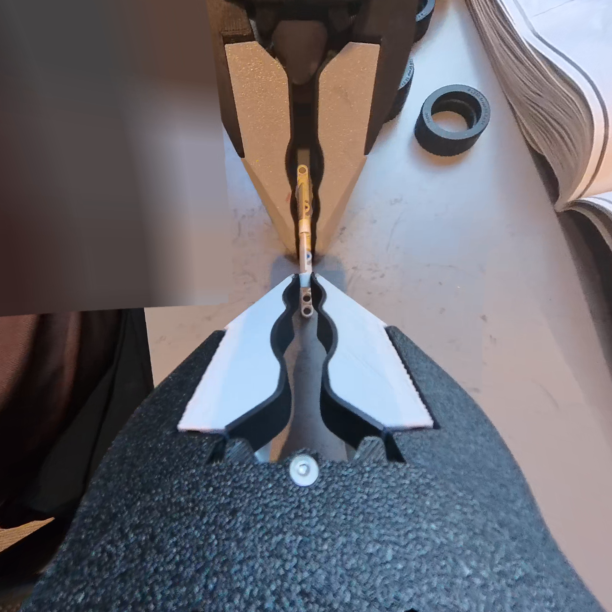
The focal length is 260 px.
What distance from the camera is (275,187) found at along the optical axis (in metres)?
0.14

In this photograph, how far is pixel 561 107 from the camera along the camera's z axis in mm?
146

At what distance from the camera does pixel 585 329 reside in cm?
14.9

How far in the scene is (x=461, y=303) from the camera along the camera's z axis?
0.520 ft

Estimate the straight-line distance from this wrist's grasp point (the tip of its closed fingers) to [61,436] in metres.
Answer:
0.28

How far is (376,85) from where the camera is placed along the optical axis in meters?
0.11

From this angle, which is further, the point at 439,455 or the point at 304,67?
the point at 304,67

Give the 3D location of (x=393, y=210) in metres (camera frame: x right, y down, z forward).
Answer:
(0.059, -0.064, 0.173)

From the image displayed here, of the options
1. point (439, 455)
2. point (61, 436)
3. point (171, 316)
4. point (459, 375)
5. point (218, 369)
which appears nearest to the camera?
point (439, 455)

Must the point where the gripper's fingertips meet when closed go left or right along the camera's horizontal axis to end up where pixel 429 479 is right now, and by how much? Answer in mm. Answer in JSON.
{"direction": "right", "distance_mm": 25}

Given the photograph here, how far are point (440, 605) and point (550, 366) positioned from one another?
0.16m

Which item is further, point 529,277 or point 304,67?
point 529,277

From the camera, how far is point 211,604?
3.7cm

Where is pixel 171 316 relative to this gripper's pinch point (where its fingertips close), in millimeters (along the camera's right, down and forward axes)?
(-90, 21, 21)

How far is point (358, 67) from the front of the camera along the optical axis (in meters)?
0.11

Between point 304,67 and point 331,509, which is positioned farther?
point 304,67

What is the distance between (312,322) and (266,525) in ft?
0.41

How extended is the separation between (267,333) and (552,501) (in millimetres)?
177

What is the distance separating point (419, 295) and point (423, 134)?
108 mm

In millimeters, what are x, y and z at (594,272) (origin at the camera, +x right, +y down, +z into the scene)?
(173, -20, 154)

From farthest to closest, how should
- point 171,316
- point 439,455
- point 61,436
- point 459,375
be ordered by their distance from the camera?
point 61,436, point 171,316, point 459,375, point 439,455

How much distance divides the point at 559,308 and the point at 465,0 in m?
0.24

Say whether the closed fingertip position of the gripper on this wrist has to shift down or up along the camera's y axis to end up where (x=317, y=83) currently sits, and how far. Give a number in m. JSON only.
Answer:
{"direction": "up", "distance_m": 0.084}

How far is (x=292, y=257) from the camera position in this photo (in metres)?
0.17

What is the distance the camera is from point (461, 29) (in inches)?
7.54

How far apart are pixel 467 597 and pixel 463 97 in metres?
0.24

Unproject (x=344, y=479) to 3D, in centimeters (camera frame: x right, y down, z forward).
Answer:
(0.8, 3.4, 5.0)
